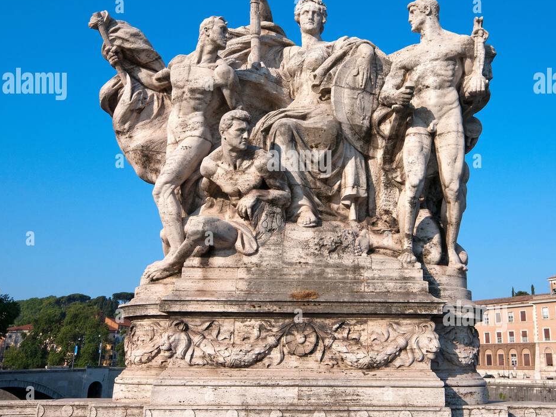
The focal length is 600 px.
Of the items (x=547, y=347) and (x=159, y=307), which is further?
(x=547, y=347)

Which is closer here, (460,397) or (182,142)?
(460,397)

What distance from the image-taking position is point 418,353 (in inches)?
297

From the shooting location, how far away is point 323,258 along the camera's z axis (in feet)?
26.7

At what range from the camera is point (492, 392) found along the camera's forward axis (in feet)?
105

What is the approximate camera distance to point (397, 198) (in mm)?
9119

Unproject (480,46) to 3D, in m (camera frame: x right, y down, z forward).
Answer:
(3.14, -2.50, 9.04)

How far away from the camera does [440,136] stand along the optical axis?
907 centimetres

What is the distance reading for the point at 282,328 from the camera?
7635mm

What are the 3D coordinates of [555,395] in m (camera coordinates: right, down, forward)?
(14.62, 9.88, 31.24)

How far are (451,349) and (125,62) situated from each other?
7119mm

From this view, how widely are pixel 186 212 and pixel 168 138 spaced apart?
1240 mm

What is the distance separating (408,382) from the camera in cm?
726

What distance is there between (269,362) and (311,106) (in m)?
4.04

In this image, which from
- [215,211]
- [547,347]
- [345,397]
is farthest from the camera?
[547,347]

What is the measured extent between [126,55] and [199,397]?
610 cm

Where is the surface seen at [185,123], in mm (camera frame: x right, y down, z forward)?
(-1477, -1354, 9496)

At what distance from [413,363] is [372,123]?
147 inches

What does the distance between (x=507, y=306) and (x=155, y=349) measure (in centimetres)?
6052

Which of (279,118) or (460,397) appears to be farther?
(279,118)

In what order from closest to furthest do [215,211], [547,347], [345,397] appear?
[345,397], [215,211], [547,347]

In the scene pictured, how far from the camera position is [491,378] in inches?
1900

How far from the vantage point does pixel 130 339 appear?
854 cm
